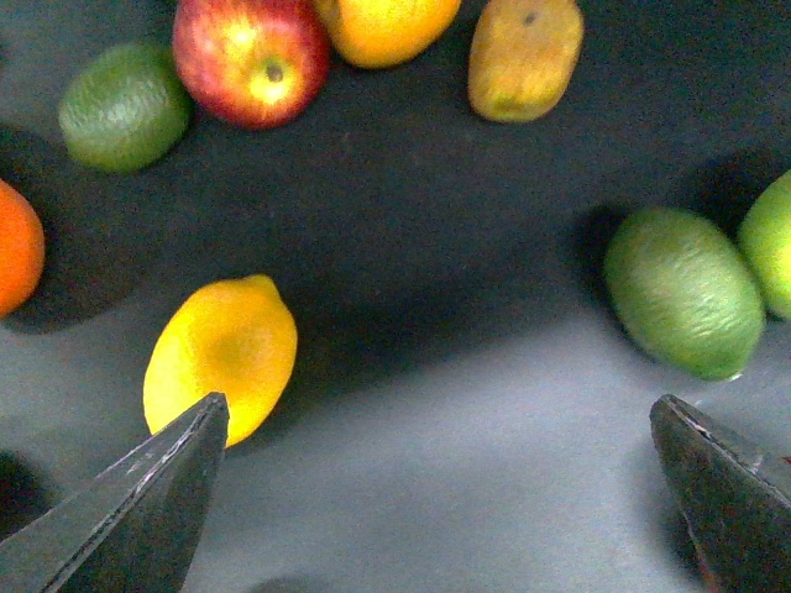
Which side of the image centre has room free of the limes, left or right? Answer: left
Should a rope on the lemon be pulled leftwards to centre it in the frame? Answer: no
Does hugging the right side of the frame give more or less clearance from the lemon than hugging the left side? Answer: more
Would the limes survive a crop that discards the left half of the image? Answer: yes
